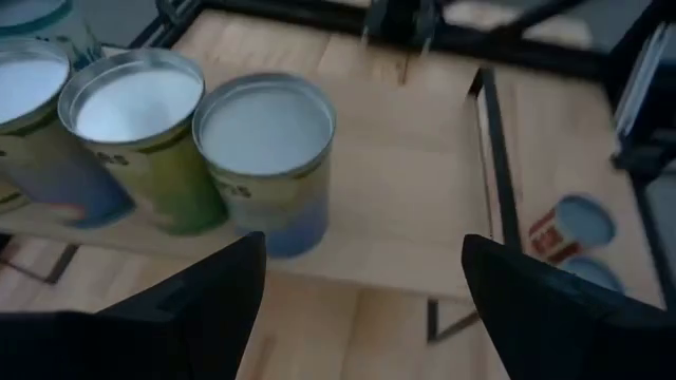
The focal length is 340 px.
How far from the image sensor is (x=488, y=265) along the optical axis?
0.302 feet

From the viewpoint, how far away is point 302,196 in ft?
0.57

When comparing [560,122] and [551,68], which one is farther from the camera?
[551,68]

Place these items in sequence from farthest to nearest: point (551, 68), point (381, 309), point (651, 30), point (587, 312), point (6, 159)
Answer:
point (551, 68)
point (651, 30)
point (381, 309)
point (6, 159)
point (587, 312)

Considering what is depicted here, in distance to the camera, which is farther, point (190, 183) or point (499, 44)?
point (499, 44)

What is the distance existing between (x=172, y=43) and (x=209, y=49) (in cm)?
6.4

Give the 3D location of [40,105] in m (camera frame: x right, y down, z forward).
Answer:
(-0.142, -0.042, 0.161)

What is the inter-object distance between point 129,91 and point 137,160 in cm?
3.8

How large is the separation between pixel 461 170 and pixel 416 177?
0.126 ft

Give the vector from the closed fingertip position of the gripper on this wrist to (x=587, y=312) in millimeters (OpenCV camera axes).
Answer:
(35, 3, -48)

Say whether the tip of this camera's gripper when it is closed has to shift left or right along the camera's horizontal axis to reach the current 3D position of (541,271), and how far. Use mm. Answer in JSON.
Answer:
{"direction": "right", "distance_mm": 36}

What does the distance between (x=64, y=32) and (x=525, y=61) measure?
0.64 meters

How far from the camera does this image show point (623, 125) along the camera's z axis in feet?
1.73

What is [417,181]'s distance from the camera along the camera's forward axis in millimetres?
268

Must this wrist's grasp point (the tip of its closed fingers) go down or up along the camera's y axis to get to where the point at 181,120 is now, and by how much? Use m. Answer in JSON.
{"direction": "up", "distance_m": 0.053}

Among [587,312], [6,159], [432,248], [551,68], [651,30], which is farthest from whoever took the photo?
[551,68]

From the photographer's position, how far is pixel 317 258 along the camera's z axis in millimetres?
229

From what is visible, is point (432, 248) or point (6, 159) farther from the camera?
point (432, 248)

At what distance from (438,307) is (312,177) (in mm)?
263

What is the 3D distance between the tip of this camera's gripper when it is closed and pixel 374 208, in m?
0.14

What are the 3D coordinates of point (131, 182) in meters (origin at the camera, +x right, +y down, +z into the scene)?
(-0.109, -0.006, 0.177)

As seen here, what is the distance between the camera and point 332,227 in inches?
9.55

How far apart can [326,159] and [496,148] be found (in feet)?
0.48

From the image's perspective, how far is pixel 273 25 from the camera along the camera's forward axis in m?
0.62

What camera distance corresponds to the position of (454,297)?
0.22 m

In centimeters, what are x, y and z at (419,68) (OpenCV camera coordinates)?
(13.5, -21.4, 58.0)

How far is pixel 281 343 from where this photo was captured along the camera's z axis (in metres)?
0.34
